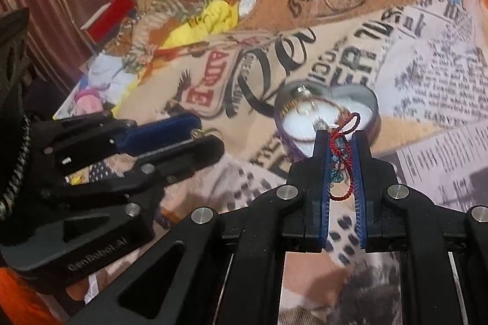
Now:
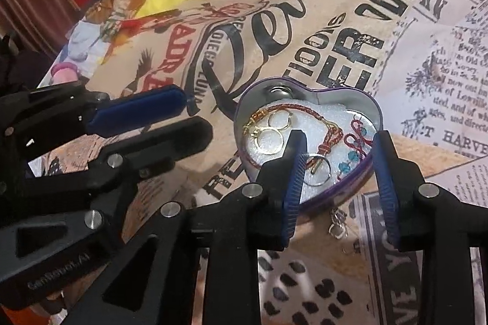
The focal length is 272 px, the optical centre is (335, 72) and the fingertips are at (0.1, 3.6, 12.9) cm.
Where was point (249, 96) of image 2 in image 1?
[281, 97]
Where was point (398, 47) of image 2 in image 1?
[388, 58]
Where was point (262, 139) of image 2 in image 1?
[294, 121]
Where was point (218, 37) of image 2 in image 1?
[250, 58]
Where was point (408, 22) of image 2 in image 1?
[394, 40]
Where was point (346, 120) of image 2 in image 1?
[352, 105]
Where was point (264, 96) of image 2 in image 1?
[291, 95]
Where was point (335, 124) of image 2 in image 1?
[345, 108]
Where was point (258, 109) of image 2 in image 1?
[289, 102]
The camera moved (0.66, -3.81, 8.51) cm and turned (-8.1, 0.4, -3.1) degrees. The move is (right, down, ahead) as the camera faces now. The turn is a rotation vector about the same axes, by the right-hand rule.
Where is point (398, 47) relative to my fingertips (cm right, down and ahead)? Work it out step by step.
In image 1: (388, 58)
Lens distortion: small
Without the rotation = (388, 58) rotated by (8.1, -0.4, 3.1) degrees = (389, 22)
Shift in y = 22 − 47 = -25 px
Pixels from centre = 22 − 72 = -50 px
Depth = (focal length × move down − pixels from centre × move ahead) / shift = (272 × (-3.81) − (-50) × 8.51) / (-25) = (-1036.32 − (-425.5)) / (-25) = -610.82 / (-25) = 24.4 cm
Right of the camera = (x − centre x) × depth / focal length = (398 − 335) × 24.4 / 272 = 5.7 cm
Down from the camera = (y − centre y) × depth / focal length = (47 − 72) × 24.4 / 272 = -2.2 cm
From the fingertips = (right, down, depth) − fingertips = (5.7, -2.2, 24.4) − (0.1, 3.6, 12.9) = (5.6, -5.8, 11.5) cm
Would the fingertips close on that exact spot? no
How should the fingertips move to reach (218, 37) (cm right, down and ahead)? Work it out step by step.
In image 1: (250, 58)
Lens distortion: too large to triangulate
Estimated depth ≈ 27.1 cm
Right of the camera ≈ -12.5 cm
Down from the camera ≈ -3.8 cm
From the fingertips = (right, down, depth) − fingertips = (-12.5, -3.8, 27.1) − (0.1, 3.6, 12.9) = (-12.6, -7.4, 14.2) cm
Would the fingertips close on that exact spot? no
